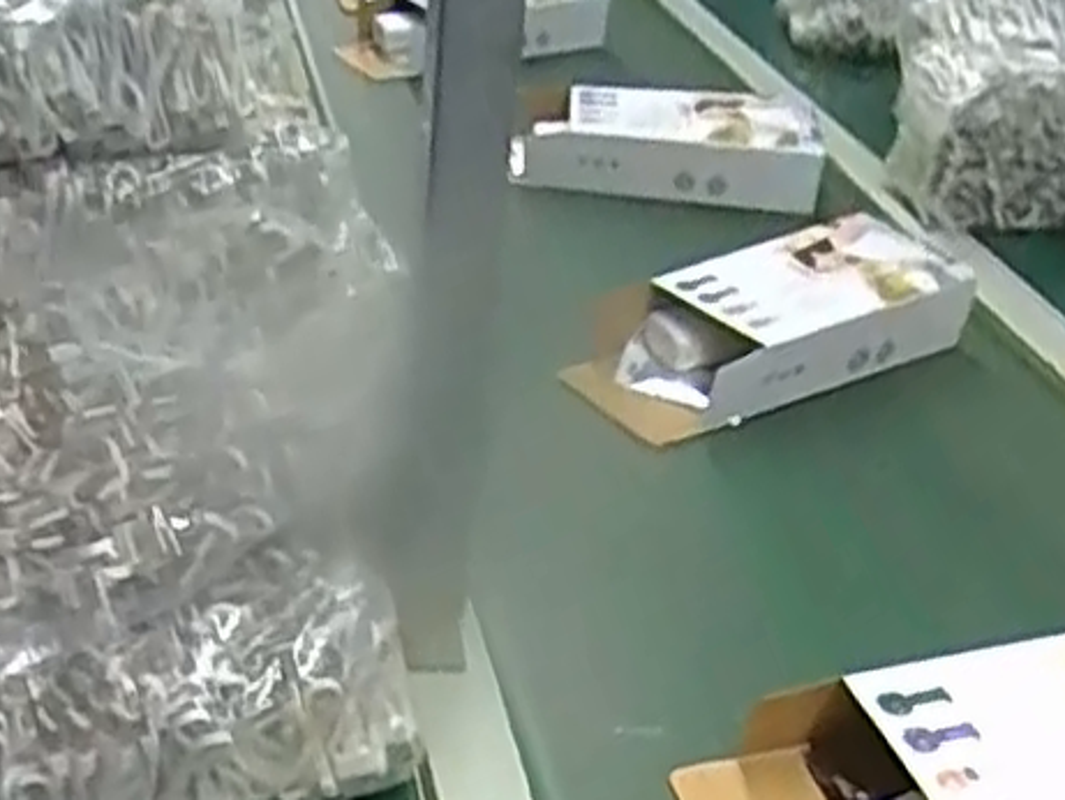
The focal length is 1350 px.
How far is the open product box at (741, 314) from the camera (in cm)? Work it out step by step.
Endpoints: (574, 390), (961, 262)
Real span ≈ 24.9 cm
Span in pixels = sqrt((961 - 574)^2 + (390 - 262)^2) = 408 px
Distance from the camera = focal length * real span / span in pixels = 1350 * 24.9 / 408 = 82.4 cm
